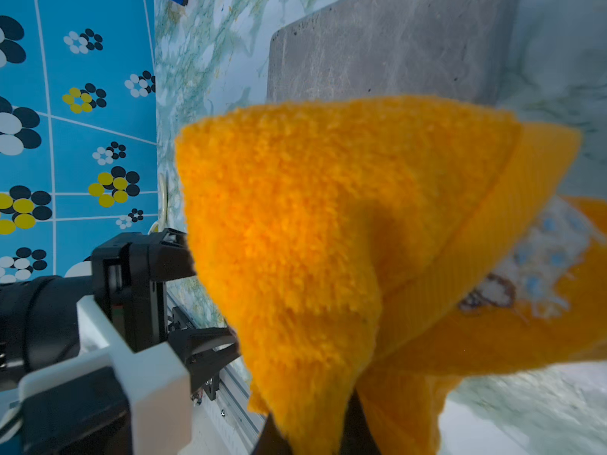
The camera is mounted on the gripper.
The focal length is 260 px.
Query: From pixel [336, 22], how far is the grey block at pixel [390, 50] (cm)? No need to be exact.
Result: 5
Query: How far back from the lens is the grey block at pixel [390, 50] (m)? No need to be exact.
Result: 0.13
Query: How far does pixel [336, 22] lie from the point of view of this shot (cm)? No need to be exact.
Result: 16
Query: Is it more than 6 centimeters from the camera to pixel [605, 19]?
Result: Yes
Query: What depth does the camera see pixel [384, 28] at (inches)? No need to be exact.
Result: 5
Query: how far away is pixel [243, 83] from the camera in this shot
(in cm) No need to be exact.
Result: 30
